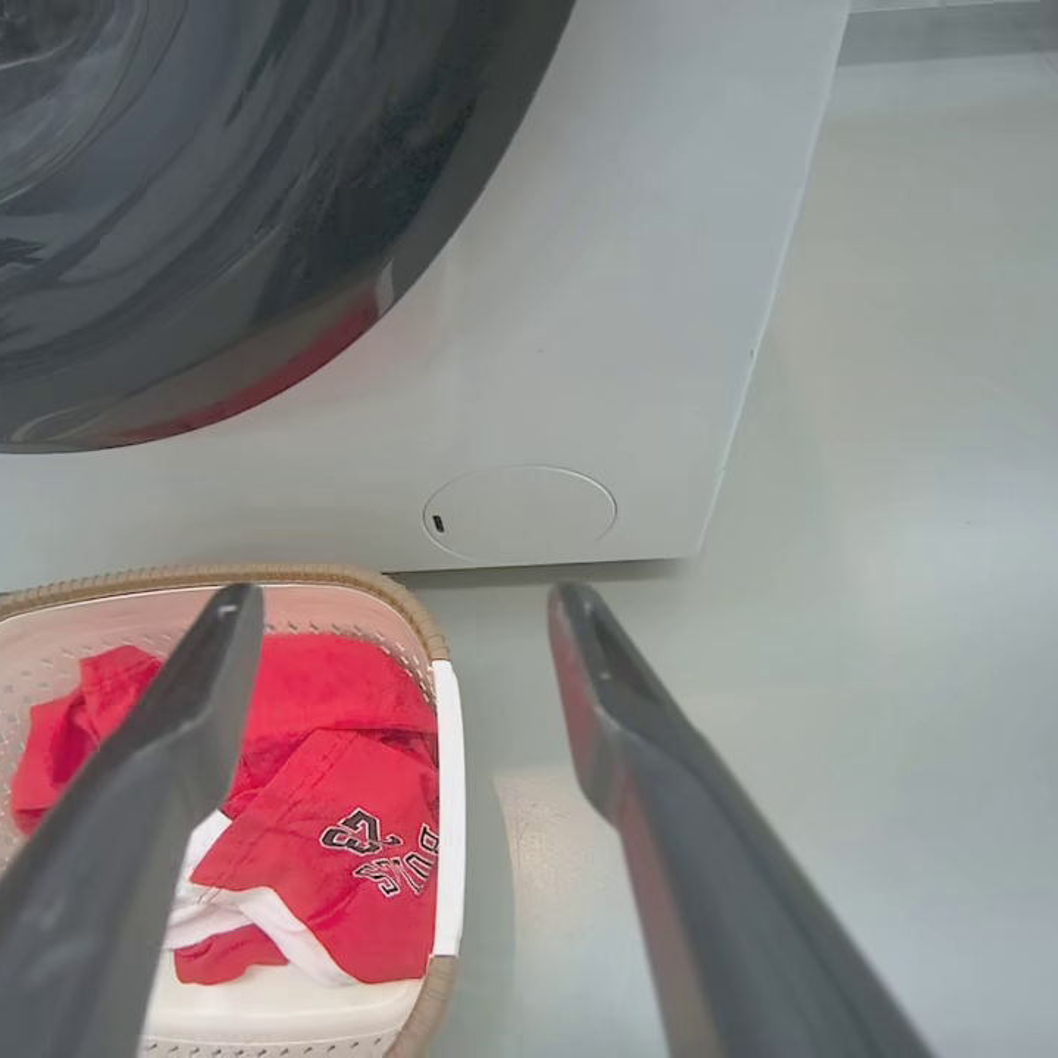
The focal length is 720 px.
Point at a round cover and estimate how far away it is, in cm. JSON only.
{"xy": [520, 510], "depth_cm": 43.3}
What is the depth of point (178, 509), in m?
0.434
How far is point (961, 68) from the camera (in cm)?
74.5
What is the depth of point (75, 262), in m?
0.269
